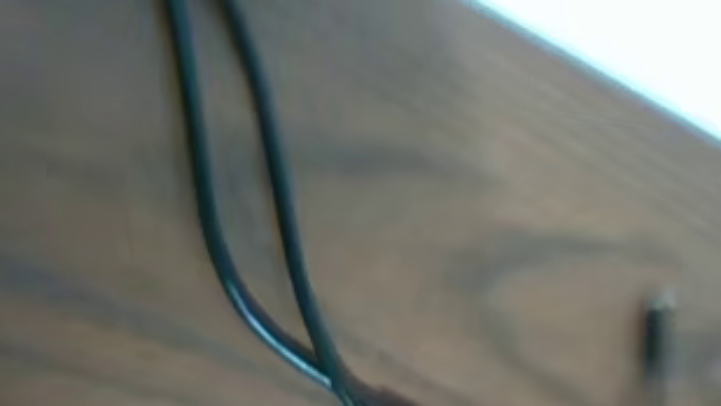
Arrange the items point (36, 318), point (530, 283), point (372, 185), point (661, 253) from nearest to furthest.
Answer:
point (36, 318)
point (372, 185)
point (530, 283)
point (661, 253)

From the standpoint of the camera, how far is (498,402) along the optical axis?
0.795ft

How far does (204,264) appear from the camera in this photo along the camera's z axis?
21.1cm

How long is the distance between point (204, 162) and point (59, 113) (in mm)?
36

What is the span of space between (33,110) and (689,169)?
24.0 centimetres

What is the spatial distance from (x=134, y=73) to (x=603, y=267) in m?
0.17

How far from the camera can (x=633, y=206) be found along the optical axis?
286 mm

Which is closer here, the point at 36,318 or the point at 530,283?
the point at 36,318

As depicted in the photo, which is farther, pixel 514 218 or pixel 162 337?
pixel 514 218

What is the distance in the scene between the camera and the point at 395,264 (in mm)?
235

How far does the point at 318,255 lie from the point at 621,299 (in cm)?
12.2

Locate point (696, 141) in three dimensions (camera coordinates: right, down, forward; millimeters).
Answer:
(145, -27, 310)

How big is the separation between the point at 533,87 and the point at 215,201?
0.409ft

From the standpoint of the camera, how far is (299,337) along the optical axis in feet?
0.72

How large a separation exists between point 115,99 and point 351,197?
0.225ft

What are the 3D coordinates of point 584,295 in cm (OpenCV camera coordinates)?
(8.2, 3.4, 26.7)

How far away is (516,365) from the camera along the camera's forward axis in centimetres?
24.8

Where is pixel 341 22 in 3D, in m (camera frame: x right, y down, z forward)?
(-0.005, -0.056, 0.243)

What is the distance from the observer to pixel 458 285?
0.24 metres

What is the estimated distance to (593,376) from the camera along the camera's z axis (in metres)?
0.26

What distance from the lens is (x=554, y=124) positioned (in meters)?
0.27

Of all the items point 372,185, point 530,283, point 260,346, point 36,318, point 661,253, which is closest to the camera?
point 36,318

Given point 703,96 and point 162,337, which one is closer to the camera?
point 162,337
